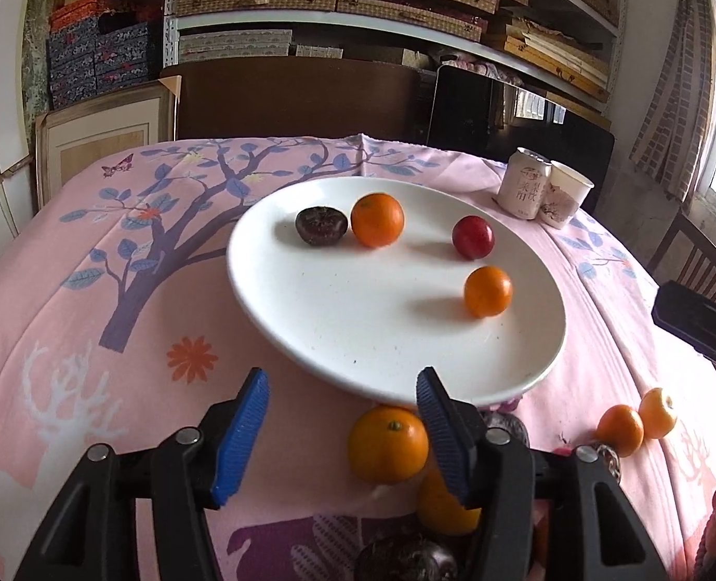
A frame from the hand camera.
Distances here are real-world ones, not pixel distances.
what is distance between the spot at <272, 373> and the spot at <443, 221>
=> approximately 0.226 m
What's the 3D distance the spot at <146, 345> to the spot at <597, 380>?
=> approximately 0.333 m
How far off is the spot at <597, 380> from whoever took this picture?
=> approximately 0.200 m
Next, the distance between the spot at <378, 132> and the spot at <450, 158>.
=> approximately 0.588 m
